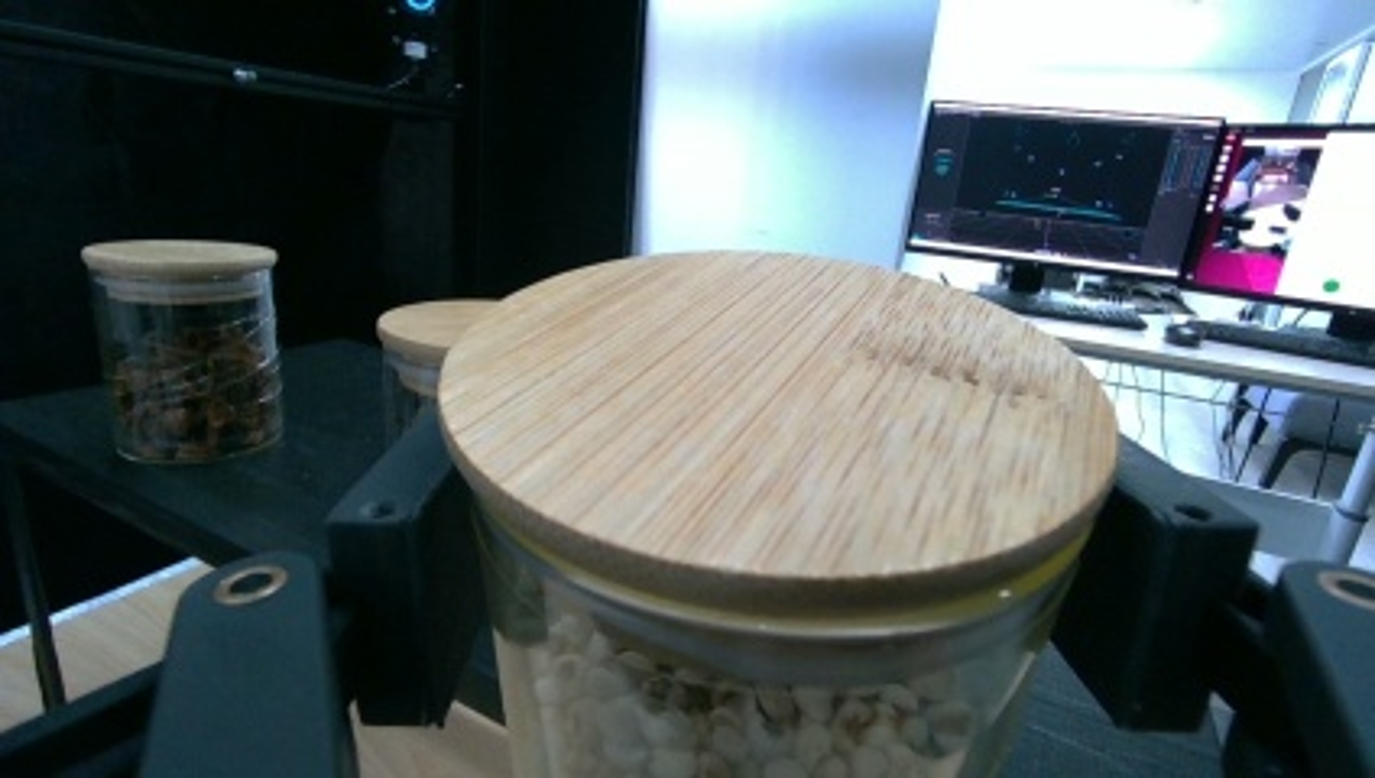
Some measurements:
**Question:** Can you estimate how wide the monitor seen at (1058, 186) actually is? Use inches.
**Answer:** 13.7 inches.

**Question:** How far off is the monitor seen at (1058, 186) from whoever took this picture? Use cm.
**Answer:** 162.7 centimetres.

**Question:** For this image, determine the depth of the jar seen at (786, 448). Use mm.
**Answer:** 64 millimetres.

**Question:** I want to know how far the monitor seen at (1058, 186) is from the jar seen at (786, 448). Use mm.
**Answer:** 1844 millimetres.

